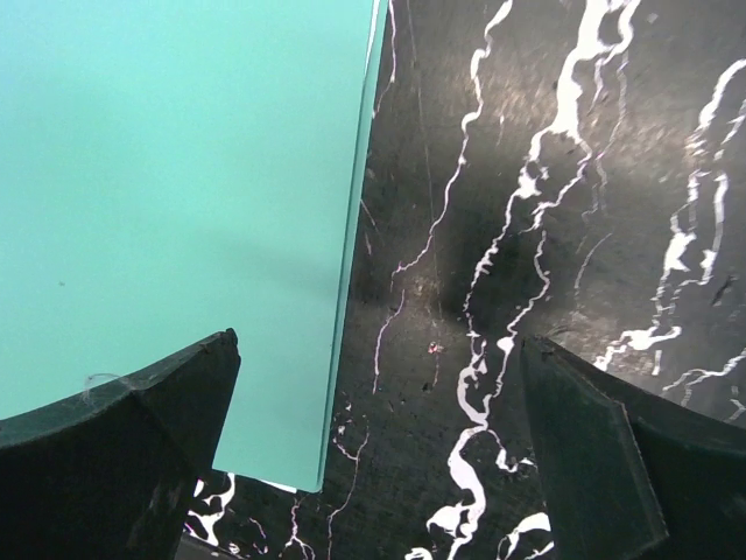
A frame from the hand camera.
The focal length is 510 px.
To bring the tool in line with the teal folder @ column 136, row 133, nudge it left.
The teal folder @ column 136, row 133 appears at a camera distance of 9.3 in.
